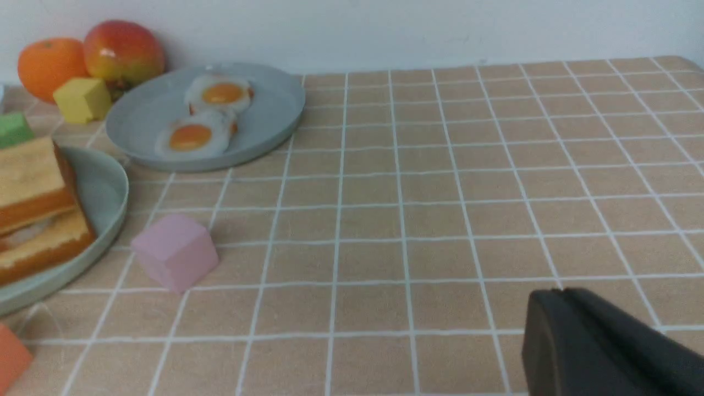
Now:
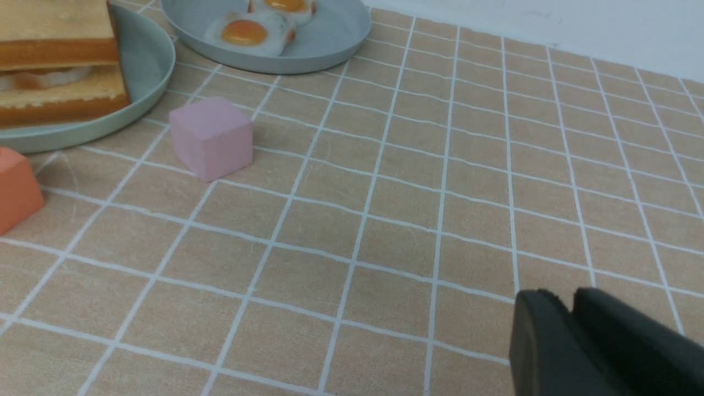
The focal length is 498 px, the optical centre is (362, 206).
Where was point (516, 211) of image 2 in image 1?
[475, 239]
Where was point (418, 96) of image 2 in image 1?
[364, 150]
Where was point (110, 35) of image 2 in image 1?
[61, 185]
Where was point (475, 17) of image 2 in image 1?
[402, 58]
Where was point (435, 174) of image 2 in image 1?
[394, 224]
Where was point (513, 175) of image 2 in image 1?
[467, 203]
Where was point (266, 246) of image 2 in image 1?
[246, 342]
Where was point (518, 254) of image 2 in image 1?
[485, 282]
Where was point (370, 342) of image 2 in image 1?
out of view
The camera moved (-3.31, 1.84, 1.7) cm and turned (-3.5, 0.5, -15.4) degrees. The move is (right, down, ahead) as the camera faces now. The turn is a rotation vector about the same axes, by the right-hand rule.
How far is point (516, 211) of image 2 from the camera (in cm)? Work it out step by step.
Match in image 1: (475, 239)
Lens distortion: small
With the camera's turn undone = (475, 239) rotated by (3.5, -0.5, 15.4) degrees = (461, 237)
Shift in x = 461 − 516 = -55 px
Pixels from centre = 461 − 362 = 99 px
Depth = (focal length × move right − pixels from centre × move ahead) ÷ shift = (498 × (-3.31) − 99 × 1.7) ÷ (-55) = (-1648.38 − 168.3) ÷ (-55) = -1816.68 ÷ (-55) = 33.0 cm
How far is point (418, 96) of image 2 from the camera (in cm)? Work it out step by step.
Match in image 1: (364, 150)
Lens distortion: small
With the camera's turn undone = (364, 150) rotated by (3.5, -0.5, 15.4) degrees = (379, 121)
Shift in x = 379 − 418 = -39 px
Pixels from centre = 379 − 362 = 17 px
Depth = (focal length × move right − pixels from centre × move ahead) ÷ shift = (498 × (-3.31) − 17 × 1.7) ÷ (-39) = (-1648.38 − 28.9) ÷ (-39) = -1677.28 ÷ (-39) = 43.0 cm
